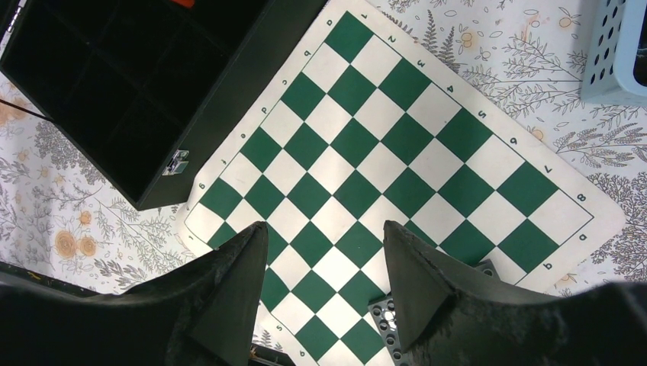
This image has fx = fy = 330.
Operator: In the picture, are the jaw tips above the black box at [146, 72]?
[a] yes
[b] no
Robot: [b]
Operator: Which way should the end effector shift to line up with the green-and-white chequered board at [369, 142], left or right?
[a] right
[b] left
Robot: [a]
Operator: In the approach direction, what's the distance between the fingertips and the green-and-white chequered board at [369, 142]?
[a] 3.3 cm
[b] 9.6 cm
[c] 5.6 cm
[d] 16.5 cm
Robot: [d]
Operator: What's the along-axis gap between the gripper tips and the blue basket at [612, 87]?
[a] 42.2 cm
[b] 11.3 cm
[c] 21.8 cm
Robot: [b]
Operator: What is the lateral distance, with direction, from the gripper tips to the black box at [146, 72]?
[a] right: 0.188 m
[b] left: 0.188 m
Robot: [b]
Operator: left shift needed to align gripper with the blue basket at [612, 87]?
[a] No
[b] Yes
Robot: [a]
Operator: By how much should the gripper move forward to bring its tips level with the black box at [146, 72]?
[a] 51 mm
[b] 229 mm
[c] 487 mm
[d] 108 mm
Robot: [b]
